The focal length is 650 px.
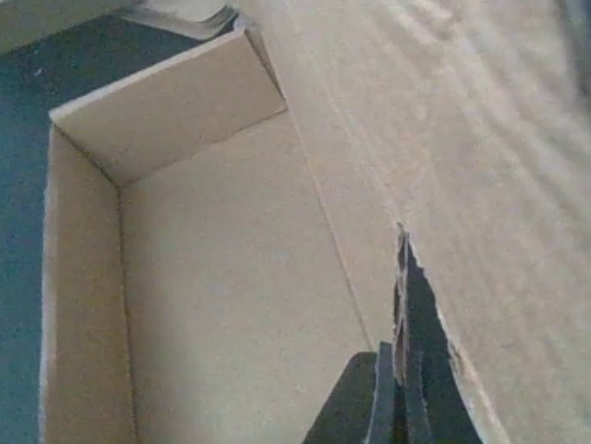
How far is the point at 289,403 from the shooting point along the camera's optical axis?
0.233m

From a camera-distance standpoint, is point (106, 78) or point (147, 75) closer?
point (147, 75)

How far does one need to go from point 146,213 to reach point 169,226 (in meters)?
0.015

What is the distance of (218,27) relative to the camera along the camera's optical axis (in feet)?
1.124

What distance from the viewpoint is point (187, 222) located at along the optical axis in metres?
0.289

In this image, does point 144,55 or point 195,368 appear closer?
point 195,368

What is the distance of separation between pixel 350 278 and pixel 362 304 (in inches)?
0.52

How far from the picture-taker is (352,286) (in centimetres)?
24.2

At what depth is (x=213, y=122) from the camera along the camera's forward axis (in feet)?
0.963

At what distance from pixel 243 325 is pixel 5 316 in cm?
12.7

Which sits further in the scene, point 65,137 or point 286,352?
point 65,137

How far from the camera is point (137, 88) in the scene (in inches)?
10.66

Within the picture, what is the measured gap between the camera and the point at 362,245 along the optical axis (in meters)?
0.235

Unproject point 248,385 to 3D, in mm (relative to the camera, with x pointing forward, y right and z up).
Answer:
(242, -16, -58)

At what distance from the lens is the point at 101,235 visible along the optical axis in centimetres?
28.0

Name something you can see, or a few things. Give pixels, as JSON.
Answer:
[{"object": "lid", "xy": [438, 94]}]

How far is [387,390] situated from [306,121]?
0.666ft

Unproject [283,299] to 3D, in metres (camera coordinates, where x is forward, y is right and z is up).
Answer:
(0.252, -0.004, -0.029)
